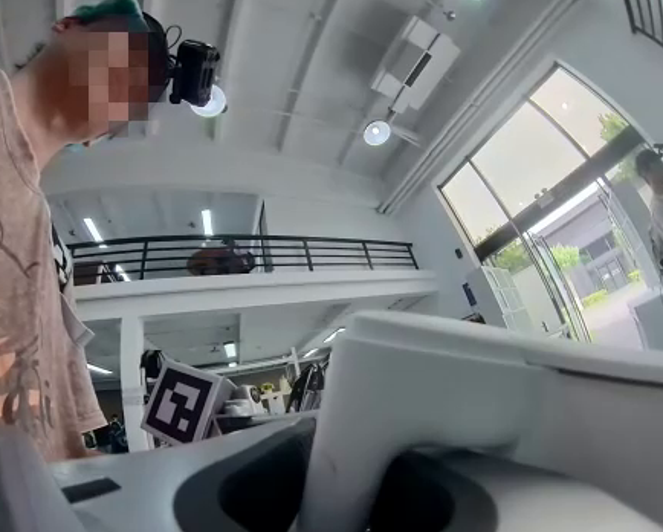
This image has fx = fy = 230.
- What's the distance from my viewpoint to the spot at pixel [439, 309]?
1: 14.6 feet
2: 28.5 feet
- 1
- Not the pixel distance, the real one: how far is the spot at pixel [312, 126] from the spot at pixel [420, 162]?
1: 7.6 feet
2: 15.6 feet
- 1
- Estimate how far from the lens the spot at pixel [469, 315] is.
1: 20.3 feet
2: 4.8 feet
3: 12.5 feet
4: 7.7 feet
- 3
